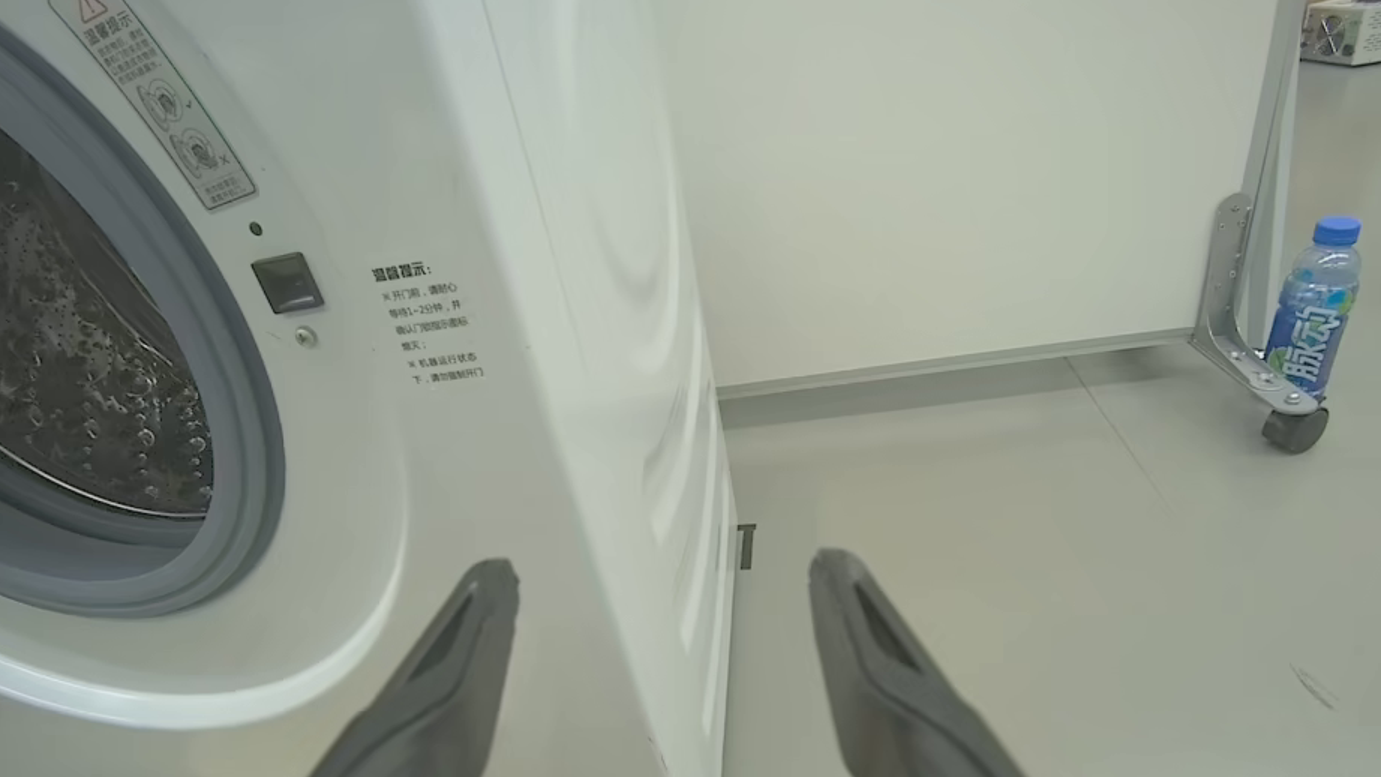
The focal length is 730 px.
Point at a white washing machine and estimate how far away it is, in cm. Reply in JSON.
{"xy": [210, 342], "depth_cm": 30.3}
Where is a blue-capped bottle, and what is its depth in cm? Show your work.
Location: (1323, 282)
Edge pixels: (1294, 384), (1339, 216)
Size in the image = sqrt((1339 - 1294)^2 + (384 - 216)^2) = 174 px
Actual size ≈ 16.8 cm
Distance = focal length * actual size / size in the image = 730 * 16.8 / 174 = 70.5 cm
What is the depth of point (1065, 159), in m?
0.711
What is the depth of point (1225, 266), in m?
0.760
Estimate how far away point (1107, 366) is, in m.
0.918
